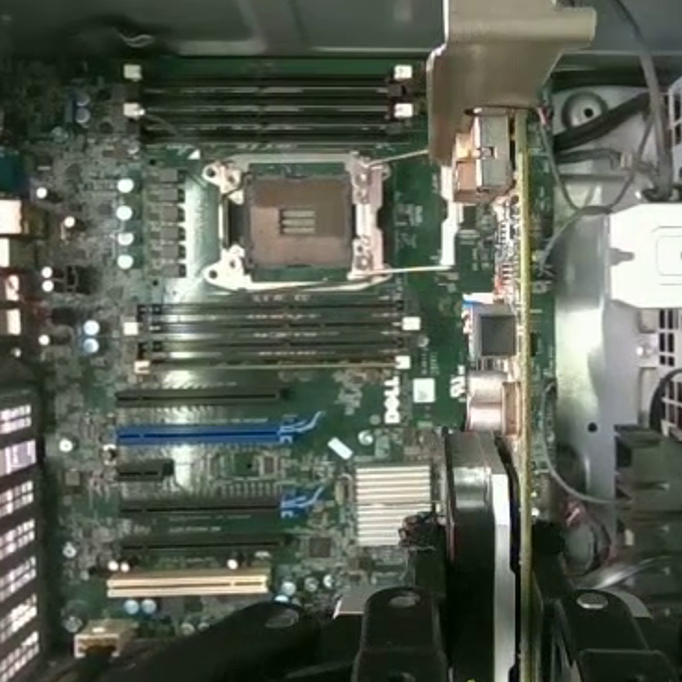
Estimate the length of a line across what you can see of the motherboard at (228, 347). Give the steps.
Real size ~ 28.5 cm
Endpoints: (37, 350), (552, 343)
Apparent size = sqrt((552 - 37)**2 + (350 - 343)**2) = 515 px
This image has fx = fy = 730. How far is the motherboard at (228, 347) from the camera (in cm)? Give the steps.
Distance from the camera = focal length * real size / apparent size = 730 * 28.5 / 515 = 40.4 cm
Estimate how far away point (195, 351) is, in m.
0.400
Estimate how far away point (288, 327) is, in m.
0.403
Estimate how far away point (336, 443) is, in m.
0.408
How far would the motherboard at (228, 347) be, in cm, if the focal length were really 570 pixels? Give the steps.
Distance from the camera = focal length * real size / apparent size = 570 * 28.5 / 515 = 31.5 cm
